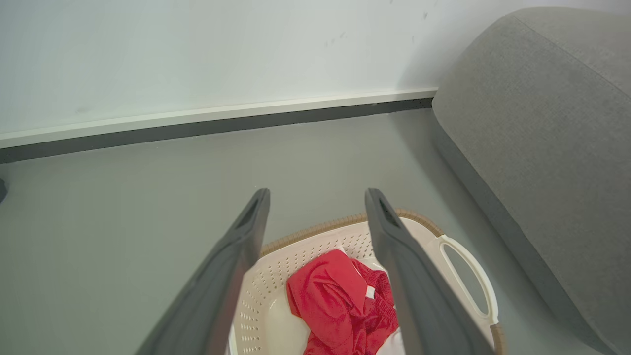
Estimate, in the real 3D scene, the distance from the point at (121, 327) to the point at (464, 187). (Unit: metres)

Between the point at (121, 327) and the point at (464, 187), the distance is 0.698 m.

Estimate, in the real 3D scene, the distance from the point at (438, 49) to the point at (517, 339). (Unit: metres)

Between the point at (438, 49) and the point at (517, 339), the distance is 0.603 m.

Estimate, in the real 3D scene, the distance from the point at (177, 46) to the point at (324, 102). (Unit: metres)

Between the point at (177, 46) and the point at (324, 102), the distance is 0.305 m.

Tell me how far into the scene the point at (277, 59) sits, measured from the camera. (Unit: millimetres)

The camera sees the point at (277, 59) at a depth of 453 mm.

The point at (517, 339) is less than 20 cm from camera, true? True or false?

False.

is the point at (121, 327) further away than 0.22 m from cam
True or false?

True.

